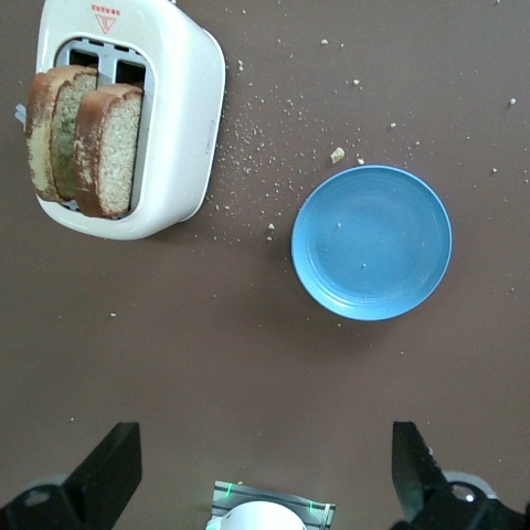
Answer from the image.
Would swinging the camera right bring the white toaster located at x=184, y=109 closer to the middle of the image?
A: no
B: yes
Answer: A
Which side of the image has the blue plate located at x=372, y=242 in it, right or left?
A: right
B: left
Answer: A
